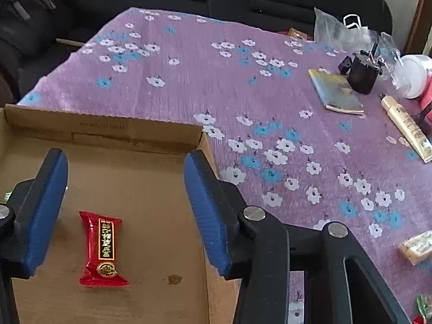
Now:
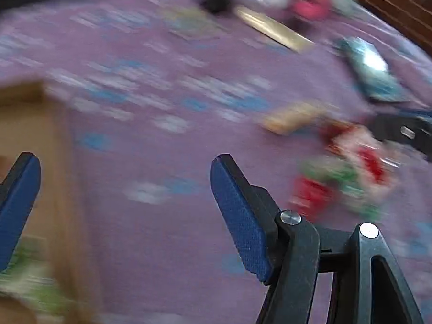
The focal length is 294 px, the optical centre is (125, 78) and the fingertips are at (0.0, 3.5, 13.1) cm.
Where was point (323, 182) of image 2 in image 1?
[427, 321]
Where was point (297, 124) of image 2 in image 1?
[424, 255]
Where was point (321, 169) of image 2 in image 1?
[428, 307]
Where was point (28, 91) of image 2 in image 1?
[177, 140]
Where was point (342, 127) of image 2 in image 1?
out of view
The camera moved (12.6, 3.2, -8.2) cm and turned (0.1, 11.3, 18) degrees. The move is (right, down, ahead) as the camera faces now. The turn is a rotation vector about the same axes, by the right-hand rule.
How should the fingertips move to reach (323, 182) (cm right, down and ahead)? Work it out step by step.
Match in image 1: (427, 321)
Lens distortion: too large to triangulate
Depth ~ 20.5 cm
Right of the camera ~ 17.5 cm
Down from the camera ~ 9.1 cm
Offset = (right, down, depth) - fingertips = (17.5, 9.1, 20.5) - (0.0, 3.5, 13.1) = (17.5, 5.6, 7.4) cm
Between the fingers? no
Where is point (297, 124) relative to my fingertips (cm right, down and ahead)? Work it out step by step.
Match in image 1: (424, 255)
Lens distortion: too large to triangulate
Depth ~ 27.8 cm
Right of the camera ~ 18.7 cm
Down from the camera ~ 4.9 cm
Offset = (right, down, depth) - fingertips = (18.7, 4.9, 27.8) - (0.0, 3.5, 13.1) = (18.7, 1.4, 14.7) cm
Between the fingers? no
